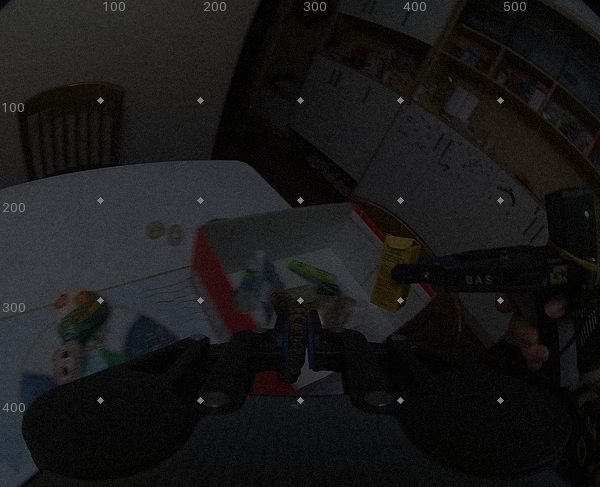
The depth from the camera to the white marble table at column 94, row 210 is 39.2 centimetres.
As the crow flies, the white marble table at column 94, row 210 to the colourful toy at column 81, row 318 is 23.5 centimetres.
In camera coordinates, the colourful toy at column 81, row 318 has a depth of 24.3 centimetres.
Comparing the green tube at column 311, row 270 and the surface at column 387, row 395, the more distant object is the green tube at column 311, row 270.
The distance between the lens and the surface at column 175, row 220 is 45.2 centimetres.
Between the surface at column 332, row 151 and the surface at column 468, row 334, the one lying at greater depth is the surface at column 332, row 151.
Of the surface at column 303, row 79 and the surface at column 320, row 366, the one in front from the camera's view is the surface at column 320, row 366.
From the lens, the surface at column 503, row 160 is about 153.4 centimetres away.
